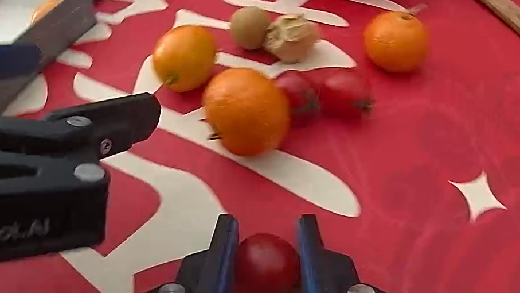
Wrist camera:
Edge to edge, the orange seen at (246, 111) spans 0.031 m.
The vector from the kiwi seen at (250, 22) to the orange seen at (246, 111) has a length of 0.080 m.
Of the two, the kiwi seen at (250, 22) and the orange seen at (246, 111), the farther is the kiwi.
